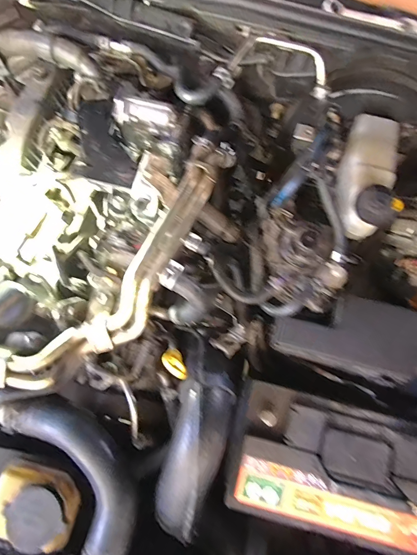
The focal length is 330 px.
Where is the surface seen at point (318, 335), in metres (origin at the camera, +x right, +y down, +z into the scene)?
(0.164, 0.087, 0.489)

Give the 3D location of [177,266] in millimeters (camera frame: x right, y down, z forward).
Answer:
(-39, -13, 409)

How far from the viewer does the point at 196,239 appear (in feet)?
1.354

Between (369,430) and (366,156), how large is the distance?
397 millimetres

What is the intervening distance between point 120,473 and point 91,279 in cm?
26.4

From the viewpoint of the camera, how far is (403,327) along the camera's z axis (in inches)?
19.12

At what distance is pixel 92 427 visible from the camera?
0.445 meters

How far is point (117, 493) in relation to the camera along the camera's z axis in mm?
403

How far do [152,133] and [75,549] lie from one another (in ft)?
1.962

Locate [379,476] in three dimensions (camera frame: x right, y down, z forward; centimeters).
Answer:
(23.0, 26.7, 44.0)

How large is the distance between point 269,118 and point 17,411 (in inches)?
27.40

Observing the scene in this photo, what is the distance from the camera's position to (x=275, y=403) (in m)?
0.475

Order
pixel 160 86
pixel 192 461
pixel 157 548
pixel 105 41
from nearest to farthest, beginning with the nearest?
pixel 192 461 < pixel 157 548 < pixel 105 41 < pixel 160 86

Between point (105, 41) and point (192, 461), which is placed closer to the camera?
point (192, 461)

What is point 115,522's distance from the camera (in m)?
0.390

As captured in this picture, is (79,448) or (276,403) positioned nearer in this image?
(79,448)

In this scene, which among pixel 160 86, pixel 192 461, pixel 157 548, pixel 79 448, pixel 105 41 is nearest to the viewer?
pixel 192 461

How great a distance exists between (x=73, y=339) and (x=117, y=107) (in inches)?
13.59

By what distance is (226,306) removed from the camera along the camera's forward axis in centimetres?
53.8

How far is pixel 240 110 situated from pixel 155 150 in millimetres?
172

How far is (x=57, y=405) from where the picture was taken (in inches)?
17.63

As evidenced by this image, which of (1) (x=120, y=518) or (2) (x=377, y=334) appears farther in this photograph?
(2) (x=377, y=334)

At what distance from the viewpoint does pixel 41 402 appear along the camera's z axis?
0.440m
